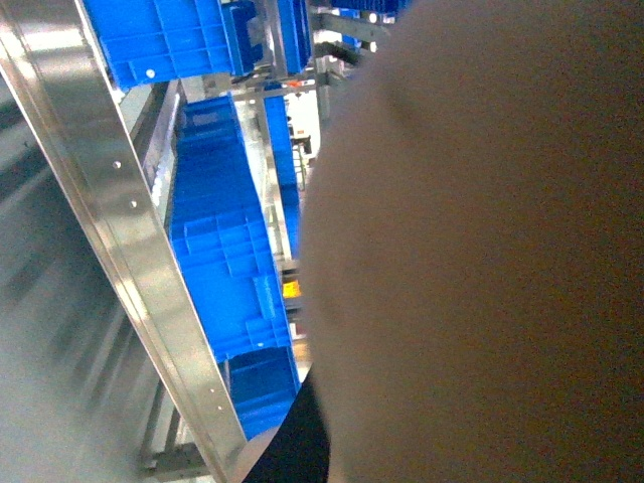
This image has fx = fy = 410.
How far off is point <72, 93> from point <23, 26>? Use mm. No need to be exact. Just the number. -> 76
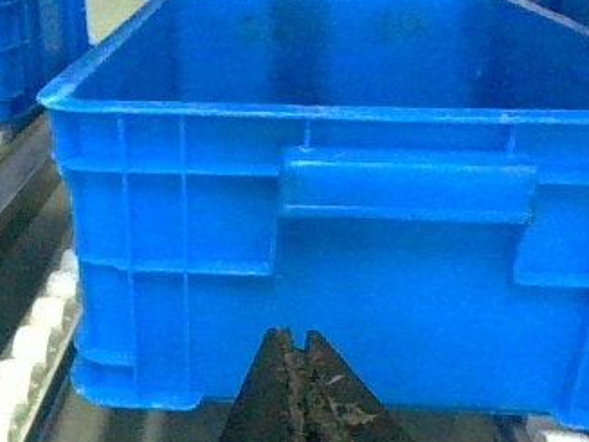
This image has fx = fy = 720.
How far off is point <224, 186> from point <429, 356>? Use mm. No need to be exact. Just the number. -> 134
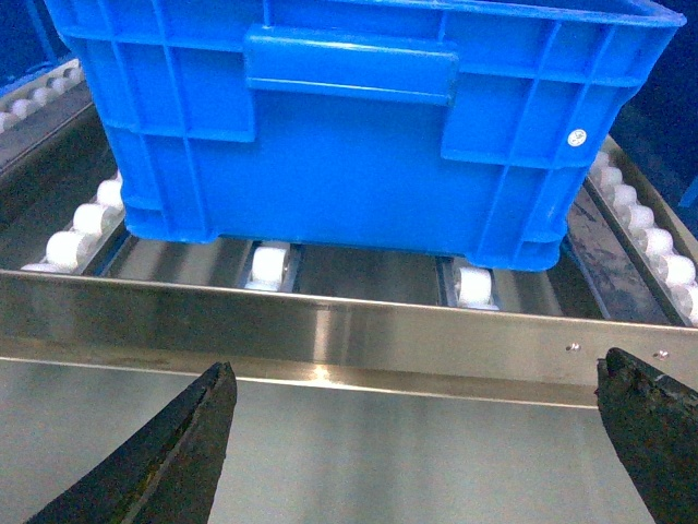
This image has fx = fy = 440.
How far off is point <153, 110> from point <500, 224>? Use mm. No need to be exact. Just the number. -> 223
